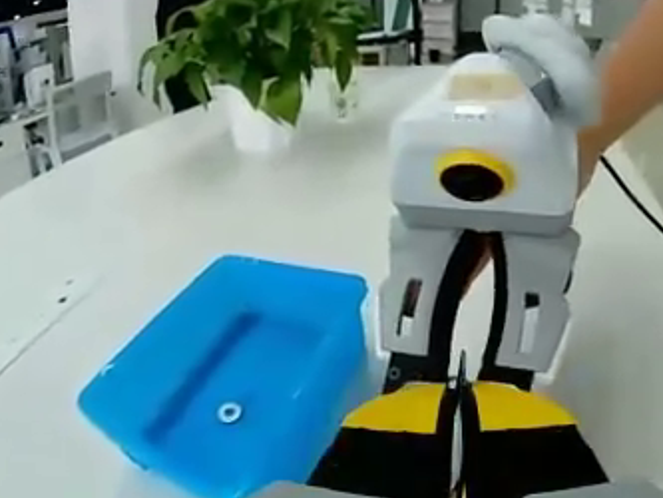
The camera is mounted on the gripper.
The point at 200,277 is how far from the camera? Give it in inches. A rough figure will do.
Close to 12 in.
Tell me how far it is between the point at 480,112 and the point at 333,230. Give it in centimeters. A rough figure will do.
About 33 cm.
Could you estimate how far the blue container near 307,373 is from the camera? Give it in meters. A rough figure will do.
Maybe 0.22 m.
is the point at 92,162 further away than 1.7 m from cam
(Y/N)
N
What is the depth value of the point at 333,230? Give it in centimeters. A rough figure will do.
I'd say 45 cm.
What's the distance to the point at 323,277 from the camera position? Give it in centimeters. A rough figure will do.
Approximately 28 cm.
